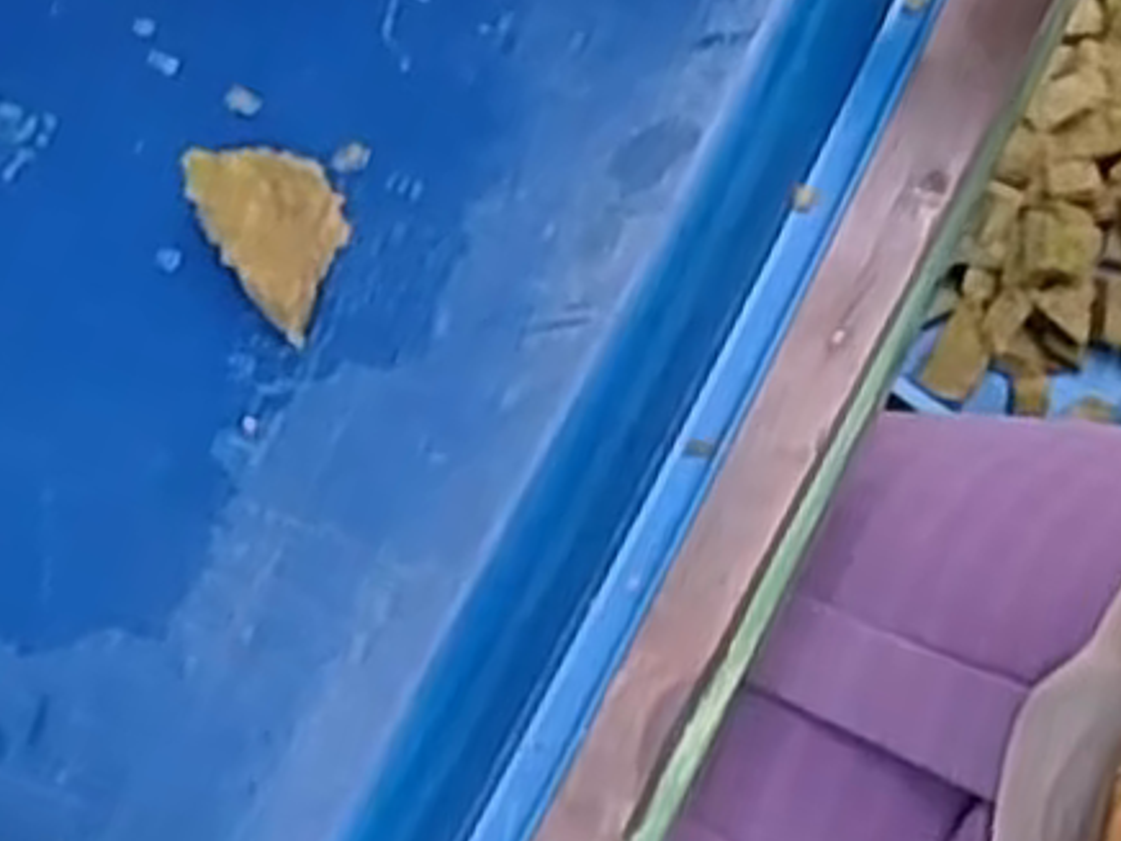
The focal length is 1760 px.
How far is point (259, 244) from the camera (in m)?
0.331
